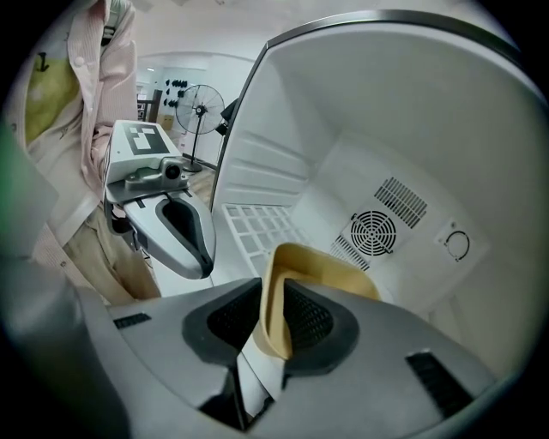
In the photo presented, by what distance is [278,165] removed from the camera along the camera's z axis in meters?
0.22

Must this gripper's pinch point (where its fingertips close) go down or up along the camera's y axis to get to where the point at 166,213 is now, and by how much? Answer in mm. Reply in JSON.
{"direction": "up", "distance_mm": 57}

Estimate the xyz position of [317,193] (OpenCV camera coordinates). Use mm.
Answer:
(98, -56, 290)

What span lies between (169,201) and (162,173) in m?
0.03

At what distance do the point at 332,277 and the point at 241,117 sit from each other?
23.7cm

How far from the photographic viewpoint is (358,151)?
0.692ft

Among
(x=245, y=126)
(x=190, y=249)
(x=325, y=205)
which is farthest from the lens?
(x=325, y=205)

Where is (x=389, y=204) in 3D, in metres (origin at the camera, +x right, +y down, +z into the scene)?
(0.196, -0.022, 0.182)

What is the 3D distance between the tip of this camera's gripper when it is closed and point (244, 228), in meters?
0.10

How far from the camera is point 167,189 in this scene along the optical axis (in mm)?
128

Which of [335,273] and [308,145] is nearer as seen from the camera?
[335,273]

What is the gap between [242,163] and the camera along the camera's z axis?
7.30 inches

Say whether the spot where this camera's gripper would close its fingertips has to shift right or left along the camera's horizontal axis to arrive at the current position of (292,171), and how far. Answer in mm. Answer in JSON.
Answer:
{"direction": "right", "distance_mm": 39}

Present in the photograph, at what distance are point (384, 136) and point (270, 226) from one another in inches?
9.78

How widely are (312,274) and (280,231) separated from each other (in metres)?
0.11

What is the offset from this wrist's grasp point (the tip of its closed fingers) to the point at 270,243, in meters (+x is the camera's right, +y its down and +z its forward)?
(-0.001, -0.012, 0.090)

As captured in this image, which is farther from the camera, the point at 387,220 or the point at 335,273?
the point at 387,220

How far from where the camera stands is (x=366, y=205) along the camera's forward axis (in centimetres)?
21.2

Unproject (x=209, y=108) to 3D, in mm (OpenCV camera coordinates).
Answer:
(-1022, -1688, 1522)

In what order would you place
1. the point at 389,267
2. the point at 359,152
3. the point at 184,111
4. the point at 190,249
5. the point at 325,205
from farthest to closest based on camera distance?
the point at 184,111
the point at 325,205
the point at 359,152
the point at 389,267
the point at 190,249

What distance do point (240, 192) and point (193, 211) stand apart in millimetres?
98

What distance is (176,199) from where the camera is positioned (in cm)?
13.1

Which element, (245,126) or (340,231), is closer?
(245,126)

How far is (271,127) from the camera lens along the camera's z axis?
0.544 feet

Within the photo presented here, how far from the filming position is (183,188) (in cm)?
14.8

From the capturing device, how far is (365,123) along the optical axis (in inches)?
6.10

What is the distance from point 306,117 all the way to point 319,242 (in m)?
0.26
